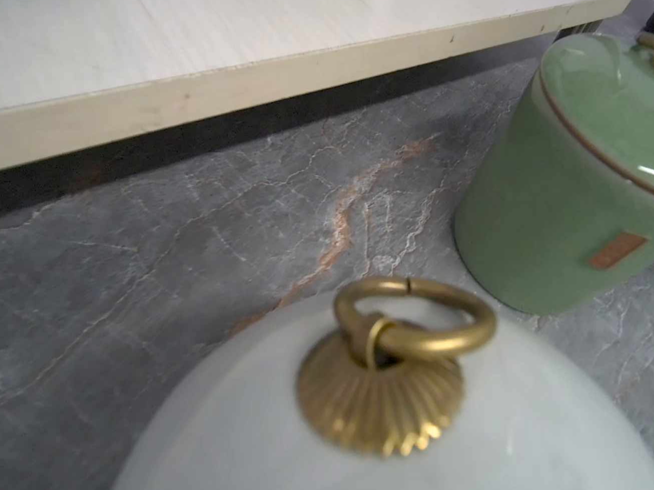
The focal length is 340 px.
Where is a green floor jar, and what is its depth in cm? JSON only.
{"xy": [624, 159], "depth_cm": 9.8}
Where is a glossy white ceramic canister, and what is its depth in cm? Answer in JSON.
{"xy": [514, 468], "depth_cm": 4.8}
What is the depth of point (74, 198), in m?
0.14
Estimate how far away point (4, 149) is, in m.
0.09
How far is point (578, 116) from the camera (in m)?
0.10
